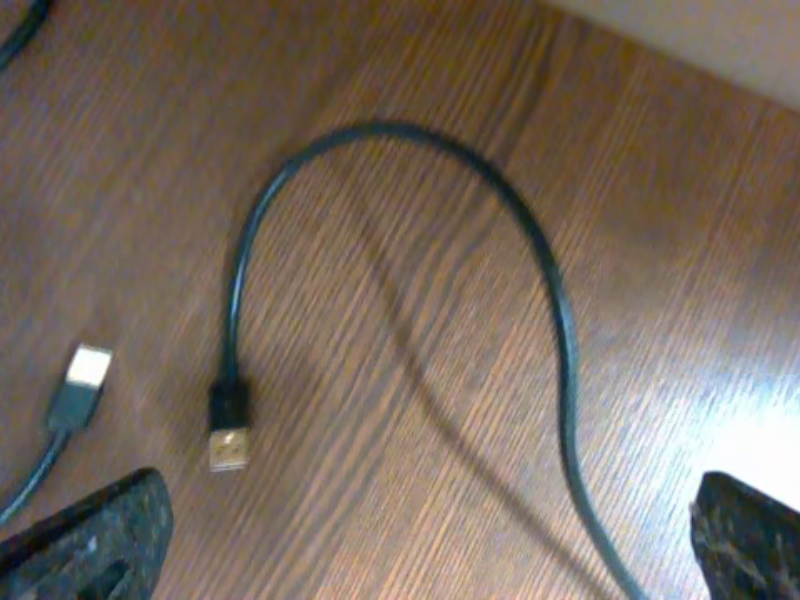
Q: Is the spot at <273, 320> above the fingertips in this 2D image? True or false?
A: true
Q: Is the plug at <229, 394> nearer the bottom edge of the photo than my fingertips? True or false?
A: false
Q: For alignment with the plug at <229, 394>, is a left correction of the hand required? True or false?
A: true
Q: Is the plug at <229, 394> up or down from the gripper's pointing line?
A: down
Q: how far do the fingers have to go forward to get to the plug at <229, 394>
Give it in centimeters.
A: approximately 10.5 centimeters
